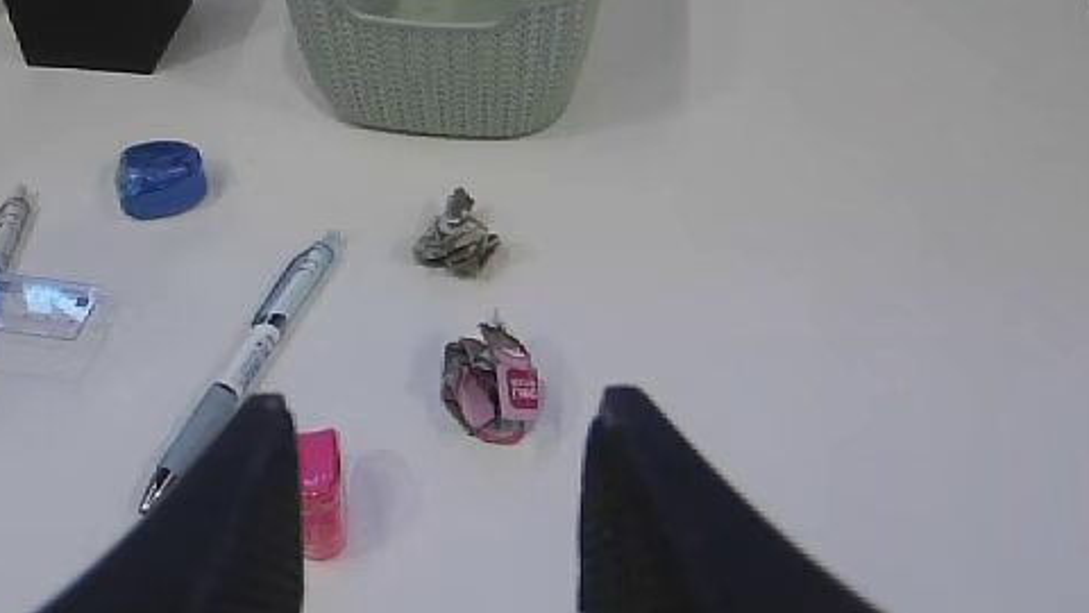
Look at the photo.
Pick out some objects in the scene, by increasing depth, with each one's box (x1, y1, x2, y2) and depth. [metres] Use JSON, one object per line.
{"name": "crumpled pink wrapper", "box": [442, 320, 542, 445], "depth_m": 0.418}
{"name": "pen", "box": [138, 232, 340, 515], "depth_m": 0.476}
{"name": "crumpled gray paper", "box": [413, 188, 501, 277], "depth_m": 0.478}

